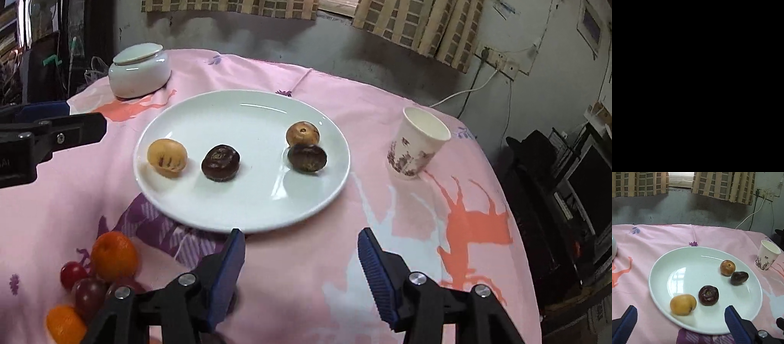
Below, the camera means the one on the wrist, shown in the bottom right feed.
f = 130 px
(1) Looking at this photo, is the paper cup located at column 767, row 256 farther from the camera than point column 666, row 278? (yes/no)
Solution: yes
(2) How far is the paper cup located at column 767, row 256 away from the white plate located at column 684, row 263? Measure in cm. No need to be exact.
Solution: about 24 cm
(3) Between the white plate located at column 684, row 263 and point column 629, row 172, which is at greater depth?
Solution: point column 629, row 172
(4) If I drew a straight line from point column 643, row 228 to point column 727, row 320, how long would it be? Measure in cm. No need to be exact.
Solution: about 48 cm
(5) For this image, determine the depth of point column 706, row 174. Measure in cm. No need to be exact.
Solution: about 75 cm
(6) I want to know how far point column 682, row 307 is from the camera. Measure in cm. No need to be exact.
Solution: about 20 cm
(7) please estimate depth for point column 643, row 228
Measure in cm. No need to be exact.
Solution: about 48 cm
